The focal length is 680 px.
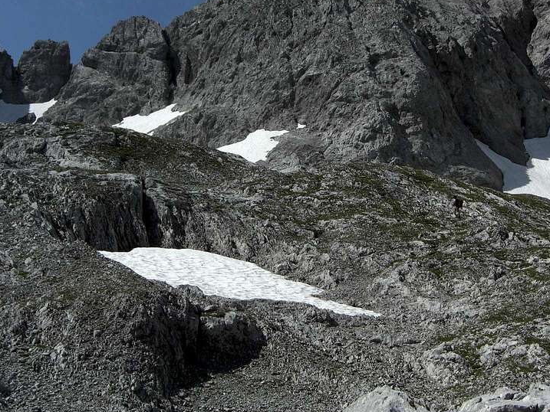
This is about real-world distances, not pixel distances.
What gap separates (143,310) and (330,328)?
27.1 ft

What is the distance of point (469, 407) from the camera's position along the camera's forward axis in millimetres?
15734

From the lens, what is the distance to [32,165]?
4635 centimetres

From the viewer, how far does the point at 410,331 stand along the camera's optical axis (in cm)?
2874

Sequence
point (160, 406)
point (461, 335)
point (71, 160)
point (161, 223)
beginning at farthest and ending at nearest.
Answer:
point (71, 160) > point (161, 223) > point (461, 335) > point (160, 406)

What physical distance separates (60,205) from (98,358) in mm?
16829

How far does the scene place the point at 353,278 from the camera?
35.4m

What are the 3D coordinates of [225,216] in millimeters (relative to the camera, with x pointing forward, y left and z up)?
(41593, 3014, -621)

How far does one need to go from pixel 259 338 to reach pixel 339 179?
2309 centimetres

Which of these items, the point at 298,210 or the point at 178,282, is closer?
the point at 178,282

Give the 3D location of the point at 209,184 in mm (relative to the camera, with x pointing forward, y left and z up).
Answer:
(48361, 4648, 1554)

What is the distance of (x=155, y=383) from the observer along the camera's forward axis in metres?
22.4

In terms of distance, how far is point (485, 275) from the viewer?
108 feet

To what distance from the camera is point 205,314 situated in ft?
88.9

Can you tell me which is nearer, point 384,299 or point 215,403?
point 215,403

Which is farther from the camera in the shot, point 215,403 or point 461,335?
point 461,335

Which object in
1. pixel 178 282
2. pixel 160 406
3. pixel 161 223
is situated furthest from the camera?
pixel 161 223

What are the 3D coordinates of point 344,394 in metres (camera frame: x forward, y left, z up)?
(23.08, -2.33, -6.34)

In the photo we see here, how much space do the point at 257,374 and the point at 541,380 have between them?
9.65 meters

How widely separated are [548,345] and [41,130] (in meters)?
40.7

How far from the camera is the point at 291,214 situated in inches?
1688

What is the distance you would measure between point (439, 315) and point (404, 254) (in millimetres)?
6549

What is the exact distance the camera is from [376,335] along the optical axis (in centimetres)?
2809
